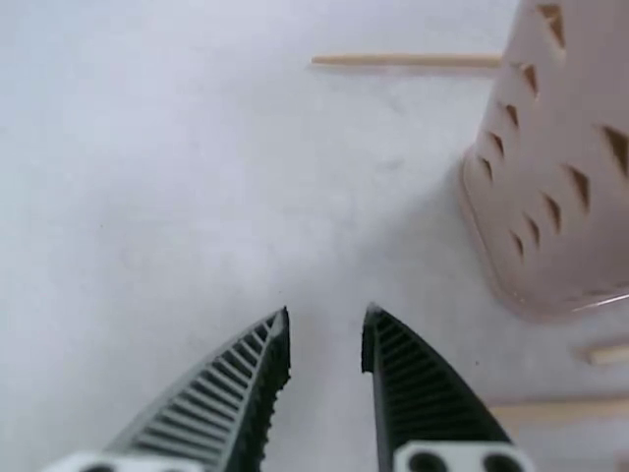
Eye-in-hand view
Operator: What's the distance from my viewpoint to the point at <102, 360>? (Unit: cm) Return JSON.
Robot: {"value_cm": 18.3}
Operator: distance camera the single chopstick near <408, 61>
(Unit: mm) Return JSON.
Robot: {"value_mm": 200}
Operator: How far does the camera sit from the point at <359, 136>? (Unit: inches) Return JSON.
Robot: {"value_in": 7.7}
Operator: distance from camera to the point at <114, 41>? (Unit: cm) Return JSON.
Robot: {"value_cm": 22.3}
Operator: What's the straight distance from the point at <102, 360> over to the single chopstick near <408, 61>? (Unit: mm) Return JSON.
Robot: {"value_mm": 183}
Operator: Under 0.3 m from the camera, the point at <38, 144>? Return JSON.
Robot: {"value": true}
